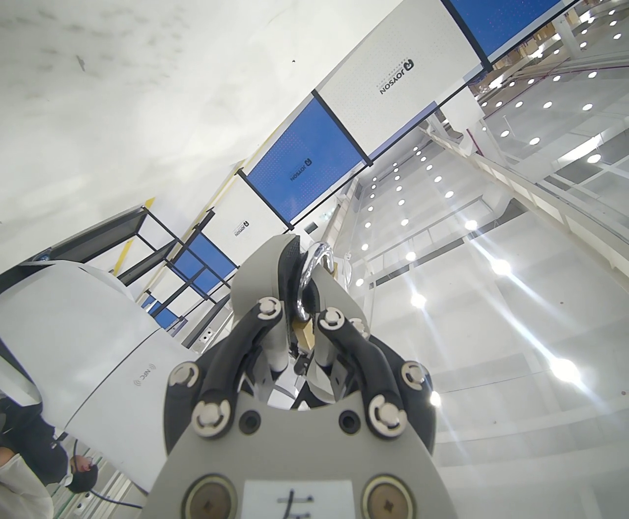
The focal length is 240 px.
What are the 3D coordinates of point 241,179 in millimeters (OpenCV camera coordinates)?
(-1078, -1330, 3840)

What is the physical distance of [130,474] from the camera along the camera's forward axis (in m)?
0.352

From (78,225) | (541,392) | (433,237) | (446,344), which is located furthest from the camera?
(433,237)

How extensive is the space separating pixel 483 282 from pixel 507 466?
2897mm

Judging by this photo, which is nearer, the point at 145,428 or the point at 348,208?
the point at 145,428

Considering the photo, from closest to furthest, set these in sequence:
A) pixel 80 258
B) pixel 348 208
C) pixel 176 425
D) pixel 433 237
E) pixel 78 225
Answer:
pixel 176 425
pixel 78 225
pixel 80 258
pixel 433 237
pixel 348 208

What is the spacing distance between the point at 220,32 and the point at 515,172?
19.011ft

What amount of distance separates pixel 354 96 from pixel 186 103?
10.337ft

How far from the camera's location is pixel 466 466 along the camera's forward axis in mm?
3559

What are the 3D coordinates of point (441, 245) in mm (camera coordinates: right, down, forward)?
(2933, -338, 5070)

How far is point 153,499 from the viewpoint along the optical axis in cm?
4.5

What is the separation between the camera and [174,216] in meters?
3.108

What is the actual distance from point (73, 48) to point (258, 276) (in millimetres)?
148

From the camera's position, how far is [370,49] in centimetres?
243.0

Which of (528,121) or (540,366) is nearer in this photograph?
(540,366)

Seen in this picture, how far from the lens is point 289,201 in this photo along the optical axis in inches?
148.79

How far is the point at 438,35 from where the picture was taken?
220.6cm

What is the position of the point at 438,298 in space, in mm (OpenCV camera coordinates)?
(2642, 762, 4648)

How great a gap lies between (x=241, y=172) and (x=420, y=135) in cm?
502.6

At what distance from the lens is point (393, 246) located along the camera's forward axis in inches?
230.11

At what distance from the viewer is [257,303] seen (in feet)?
0.311

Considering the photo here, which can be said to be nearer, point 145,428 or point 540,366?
point 145,428

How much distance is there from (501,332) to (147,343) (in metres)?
5.031
